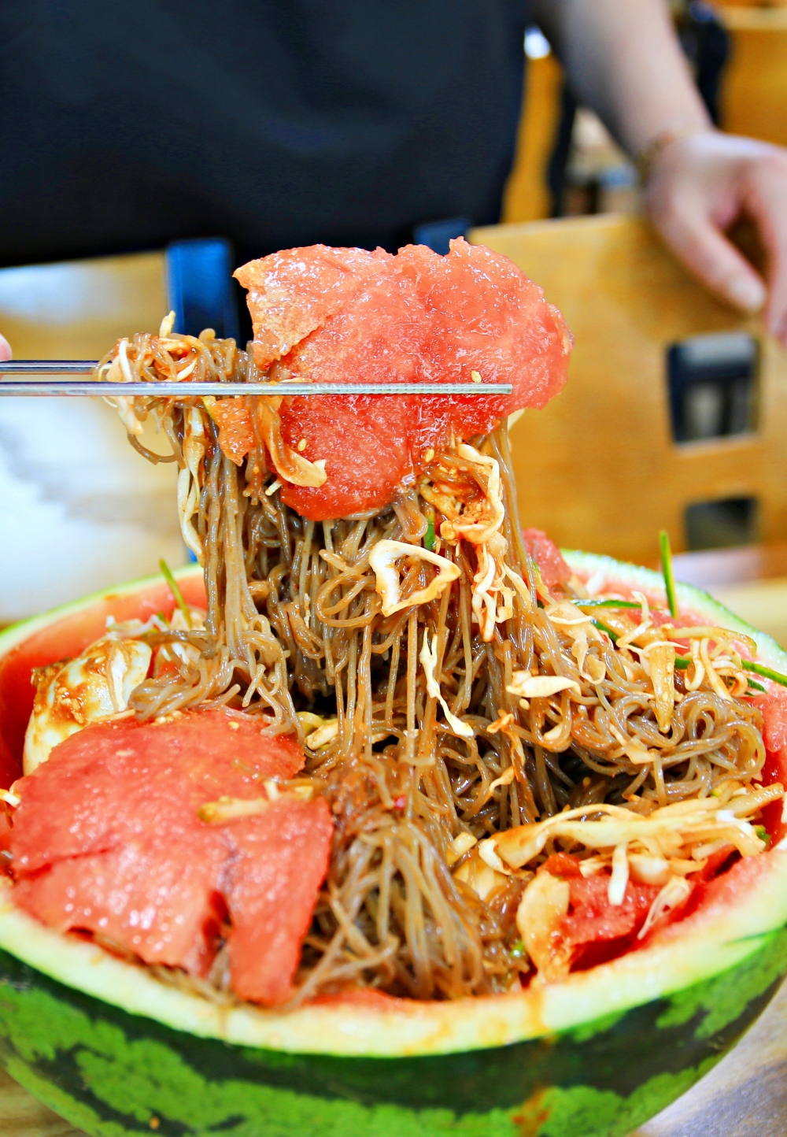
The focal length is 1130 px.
1. Depth to pixel (155,19), please. [metres] Tell me briefly.
Looks like 0.578 m.
2. How far away does the watermelon slice at (397,347) sit from the point where this was shot, in metres? Tell me briefly.
Estimated at 0.353 m.
3. 0.52 m — is pixel (599,884) closer than that to the camera?
yes
4. Need depth of the gold bracelet at (660,146) from the camera. [metres] Tell me briefly.
0.703 m from the camera.
